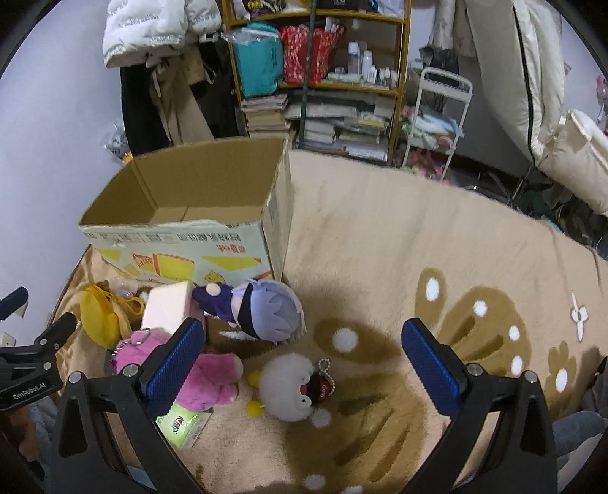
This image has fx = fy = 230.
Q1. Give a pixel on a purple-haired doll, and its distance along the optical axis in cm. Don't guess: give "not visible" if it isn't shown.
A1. (262, 308), 19 cm

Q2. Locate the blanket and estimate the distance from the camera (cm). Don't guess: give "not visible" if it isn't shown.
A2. (418, 236), 30 cm

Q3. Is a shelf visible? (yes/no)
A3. Yes.

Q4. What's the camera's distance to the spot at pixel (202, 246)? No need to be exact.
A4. Looks like 19 cm.

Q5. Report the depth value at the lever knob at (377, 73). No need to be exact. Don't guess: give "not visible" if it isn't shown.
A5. not visible

